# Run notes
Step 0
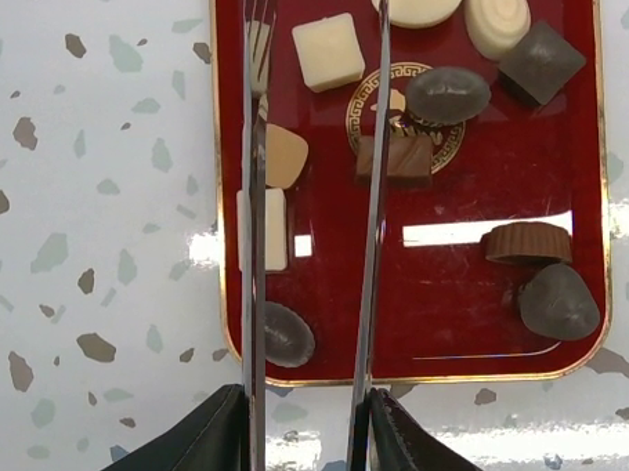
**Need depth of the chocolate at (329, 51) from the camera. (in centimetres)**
roughly 23.6cm

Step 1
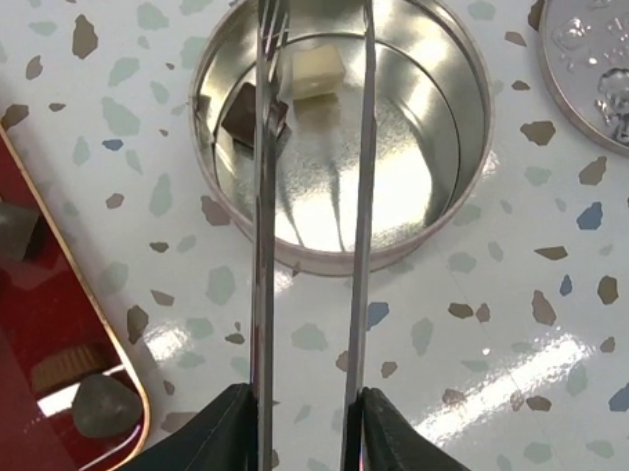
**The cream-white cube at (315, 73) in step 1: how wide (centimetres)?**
roughly 2.8cm

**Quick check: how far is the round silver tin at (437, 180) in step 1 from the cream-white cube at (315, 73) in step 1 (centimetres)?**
roughly 8.7cm

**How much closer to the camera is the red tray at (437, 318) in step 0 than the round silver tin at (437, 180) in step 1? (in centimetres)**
4.9cm

